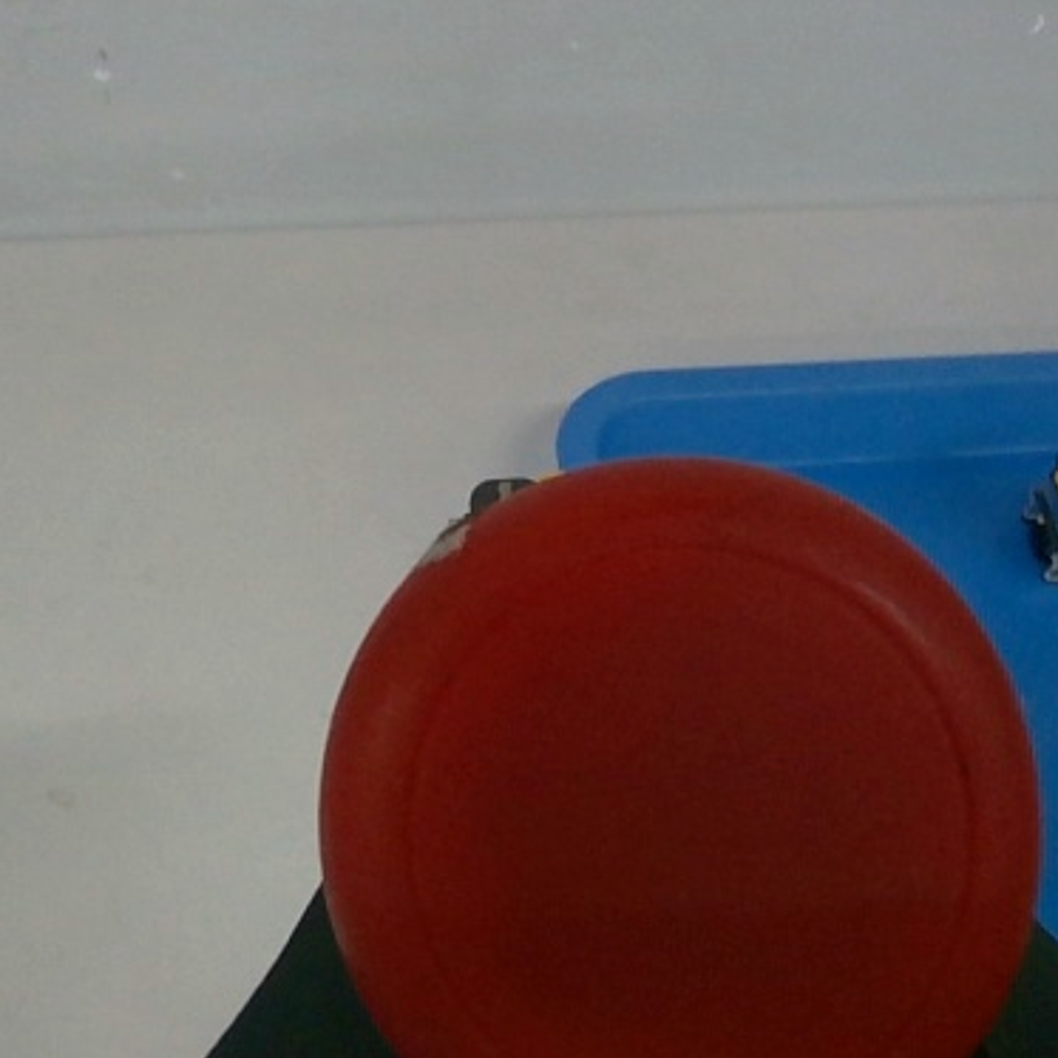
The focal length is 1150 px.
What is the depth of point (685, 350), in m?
0.456
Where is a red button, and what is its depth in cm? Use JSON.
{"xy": [685, 795], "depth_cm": 6.3}
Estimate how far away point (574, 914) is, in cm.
6.1
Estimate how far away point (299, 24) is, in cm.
45.7
